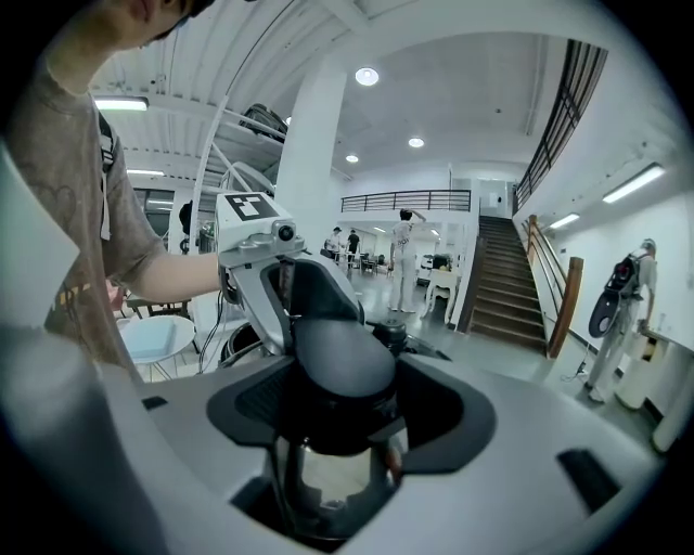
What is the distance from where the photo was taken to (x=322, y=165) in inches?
35.76

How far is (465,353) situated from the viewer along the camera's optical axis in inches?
56.41

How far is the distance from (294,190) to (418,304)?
300.9 cm

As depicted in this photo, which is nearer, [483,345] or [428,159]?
[483,345]

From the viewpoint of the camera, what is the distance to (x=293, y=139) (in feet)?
2.638

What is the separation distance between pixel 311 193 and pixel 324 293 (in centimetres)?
91.2

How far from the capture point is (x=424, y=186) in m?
5.738

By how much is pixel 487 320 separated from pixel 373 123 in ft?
20.743

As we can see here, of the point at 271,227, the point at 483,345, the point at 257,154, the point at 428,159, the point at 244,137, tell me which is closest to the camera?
the point at 271,227

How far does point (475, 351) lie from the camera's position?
4.795 feet

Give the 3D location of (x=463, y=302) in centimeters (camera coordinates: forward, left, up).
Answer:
(190.9, -156.6, -39.3)

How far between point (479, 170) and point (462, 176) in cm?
73.3

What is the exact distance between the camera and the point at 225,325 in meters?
0.925

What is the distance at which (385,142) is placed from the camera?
5152 mm

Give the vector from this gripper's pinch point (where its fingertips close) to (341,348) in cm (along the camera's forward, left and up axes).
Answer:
(0.0, -0.3, 0.1)

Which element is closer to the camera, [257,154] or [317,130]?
[317,130]

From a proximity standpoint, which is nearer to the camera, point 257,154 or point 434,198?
point 257,154

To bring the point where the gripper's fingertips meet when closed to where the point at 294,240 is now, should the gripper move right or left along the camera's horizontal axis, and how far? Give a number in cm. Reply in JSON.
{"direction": "left", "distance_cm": 5.3}

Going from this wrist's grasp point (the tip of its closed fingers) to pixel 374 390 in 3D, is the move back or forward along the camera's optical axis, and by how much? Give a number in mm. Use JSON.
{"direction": "back", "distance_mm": 26}

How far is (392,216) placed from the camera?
20.978ft

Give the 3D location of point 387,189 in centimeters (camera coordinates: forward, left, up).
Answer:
(659.2, -177.7, 372.6)

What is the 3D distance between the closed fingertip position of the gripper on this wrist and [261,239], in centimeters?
13.2

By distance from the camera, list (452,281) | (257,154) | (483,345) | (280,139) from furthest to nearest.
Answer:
(452,281) > (483,345) > (257,154) > (280,139)

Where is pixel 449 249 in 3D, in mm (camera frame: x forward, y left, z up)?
(5537, -3855, 906)

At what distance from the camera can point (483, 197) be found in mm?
4986

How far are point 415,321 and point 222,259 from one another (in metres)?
2.501

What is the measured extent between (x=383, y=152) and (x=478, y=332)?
6.986 meters
